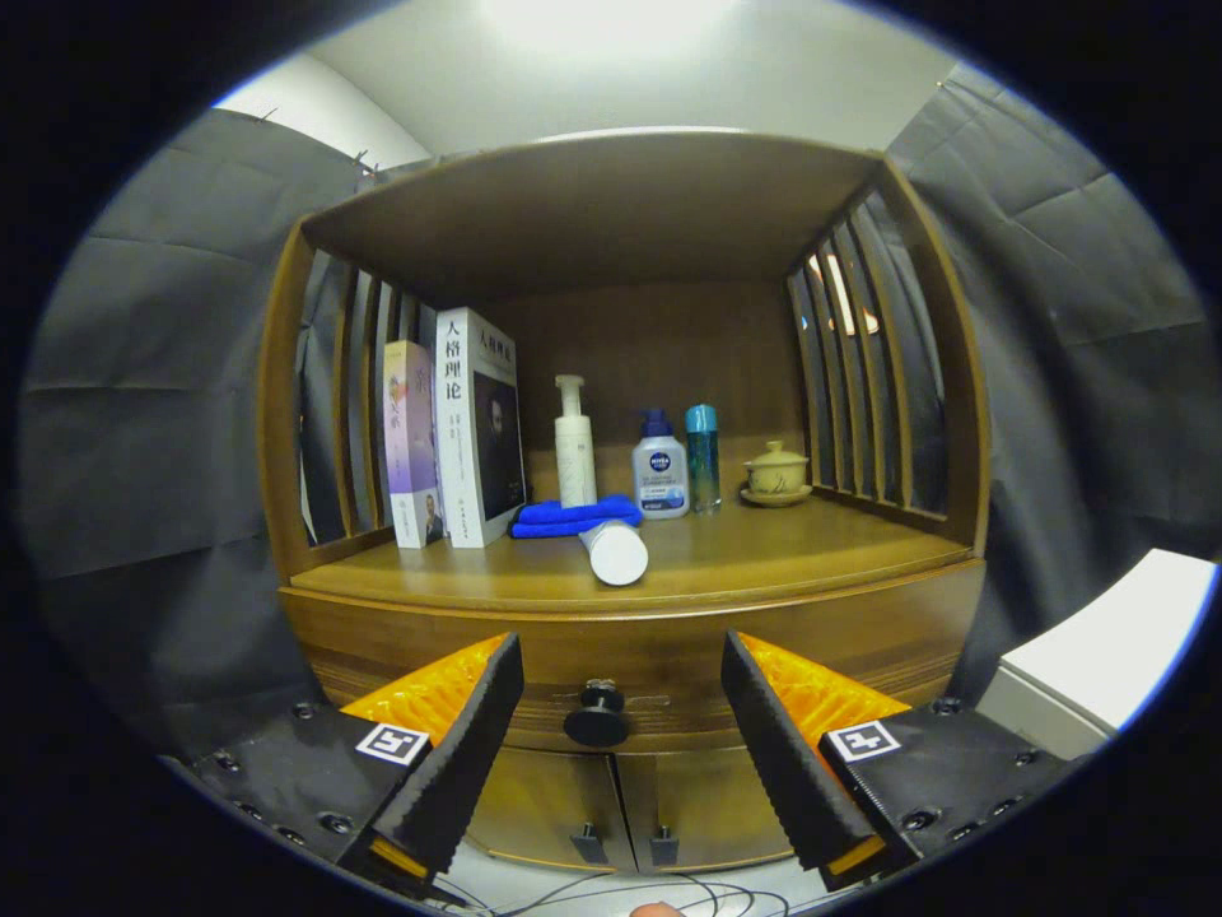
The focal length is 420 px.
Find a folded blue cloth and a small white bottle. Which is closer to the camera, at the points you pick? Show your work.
Folded blue cloth: pixel (572, 515), depth: about 42.0 cm
Small white bottle: pixel (662, 469), depth: about 46.3 cm
Compare the depths: 42.0 < 46.3
Answer: folded blue cloth
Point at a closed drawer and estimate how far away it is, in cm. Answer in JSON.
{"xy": [632, 662], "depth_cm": 22.2}
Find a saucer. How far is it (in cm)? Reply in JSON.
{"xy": [775, 498], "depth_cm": 46.4}
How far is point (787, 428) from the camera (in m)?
0.56
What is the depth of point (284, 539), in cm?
25.6
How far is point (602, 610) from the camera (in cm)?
23.3
